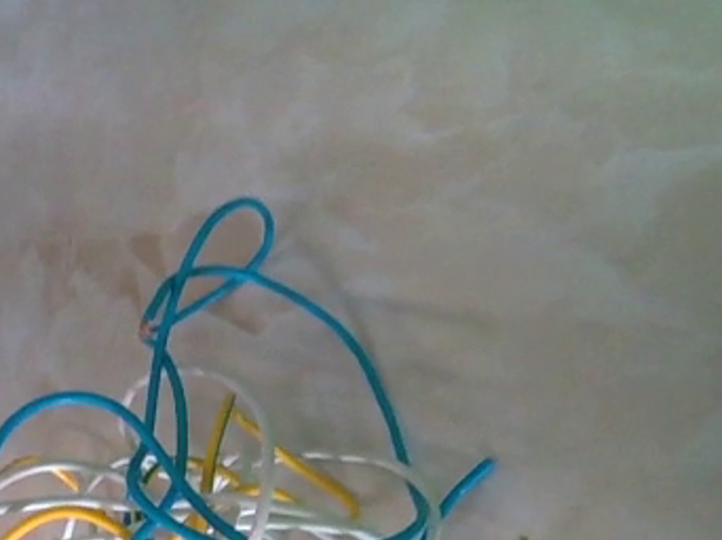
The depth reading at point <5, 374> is 21 centimetres.
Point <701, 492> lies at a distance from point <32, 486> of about 15 centimetres.
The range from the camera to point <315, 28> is 18 centimetres.
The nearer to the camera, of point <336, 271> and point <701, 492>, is point <701, 492>.
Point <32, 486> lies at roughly 20 centimetres from the camera.
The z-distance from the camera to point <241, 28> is 19 centimetres.
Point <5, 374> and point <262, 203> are 9 centimetres apart.
